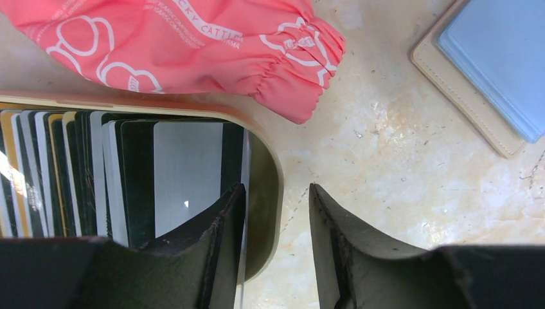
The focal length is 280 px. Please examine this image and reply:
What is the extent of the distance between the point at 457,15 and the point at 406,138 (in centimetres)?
7.6

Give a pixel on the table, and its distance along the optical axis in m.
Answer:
(398,193), 0.194 m

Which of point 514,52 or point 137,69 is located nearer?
point 137,69

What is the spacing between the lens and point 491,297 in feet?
0.097

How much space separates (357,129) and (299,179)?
0.165ft

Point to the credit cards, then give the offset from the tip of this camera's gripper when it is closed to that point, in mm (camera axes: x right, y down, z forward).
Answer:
(186, 174), offset (-46, -9, -7)

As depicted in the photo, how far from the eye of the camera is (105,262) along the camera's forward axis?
34 mm

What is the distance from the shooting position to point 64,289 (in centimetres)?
3.0

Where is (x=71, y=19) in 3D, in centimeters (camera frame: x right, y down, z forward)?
(-9.3, -6.1, 12.4)

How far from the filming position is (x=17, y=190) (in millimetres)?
148

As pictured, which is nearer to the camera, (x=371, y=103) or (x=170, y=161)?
(x=170, y=161)

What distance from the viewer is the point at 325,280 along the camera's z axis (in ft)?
0.306

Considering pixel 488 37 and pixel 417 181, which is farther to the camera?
pixel 417 181

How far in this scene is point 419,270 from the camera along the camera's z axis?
0.038 m

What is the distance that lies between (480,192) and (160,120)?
0.217 metres

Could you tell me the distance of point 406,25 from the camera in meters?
0.166

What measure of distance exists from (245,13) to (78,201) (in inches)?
5.24

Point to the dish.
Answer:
(273, 170)

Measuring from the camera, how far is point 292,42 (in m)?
0.107

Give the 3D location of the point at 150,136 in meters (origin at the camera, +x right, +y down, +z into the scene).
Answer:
(-0.063, -0.009, 0.137)
